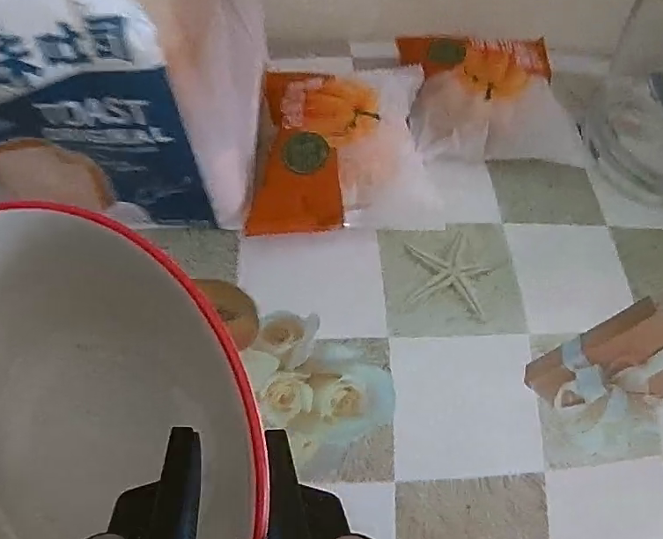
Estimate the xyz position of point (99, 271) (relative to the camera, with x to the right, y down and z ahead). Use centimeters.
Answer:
(-5.2, 0.0, 11.4)

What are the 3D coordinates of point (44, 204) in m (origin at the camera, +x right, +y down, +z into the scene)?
(-0.061, -0.015, 0.104)

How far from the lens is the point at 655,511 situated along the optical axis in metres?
0.20

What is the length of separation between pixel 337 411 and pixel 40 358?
0.12m

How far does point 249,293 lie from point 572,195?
187 mm

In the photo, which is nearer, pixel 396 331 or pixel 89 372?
pixel 89 372

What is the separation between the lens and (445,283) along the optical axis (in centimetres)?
25.2

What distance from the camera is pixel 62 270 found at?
0.384ft

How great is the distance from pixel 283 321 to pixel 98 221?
14.3 centimetres

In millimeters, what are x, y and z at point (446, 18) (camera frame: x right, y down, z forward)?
(83, -165, 330)

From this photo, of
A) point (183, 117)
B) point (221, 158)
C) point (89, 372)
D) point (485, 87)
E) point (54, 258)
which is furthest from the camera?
point (485, 87)

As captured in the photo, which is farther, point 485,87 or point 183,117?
point 485,87

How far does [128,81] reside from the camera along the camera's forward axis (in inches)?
6.70

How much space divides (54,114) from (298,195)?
11.3cm

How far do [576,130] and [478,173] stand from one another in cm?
6.5

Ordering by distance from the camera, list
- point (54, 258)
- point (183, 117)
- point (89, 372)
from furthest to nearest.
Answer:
point (183, 117), point (89, 372), point (54, 258)

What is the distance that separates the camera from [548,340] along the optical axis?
239 mm

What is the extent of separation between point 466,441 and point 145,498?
15.5cm

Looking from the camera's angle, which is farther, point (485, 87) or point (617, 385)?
point (485, 87)

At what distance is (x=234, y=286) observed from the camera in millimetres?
247

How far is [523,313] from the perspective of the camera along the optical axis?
24.5 cm

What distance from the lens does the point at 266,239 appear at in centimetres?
26.1

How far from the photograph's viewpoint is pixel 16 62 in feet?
0.53
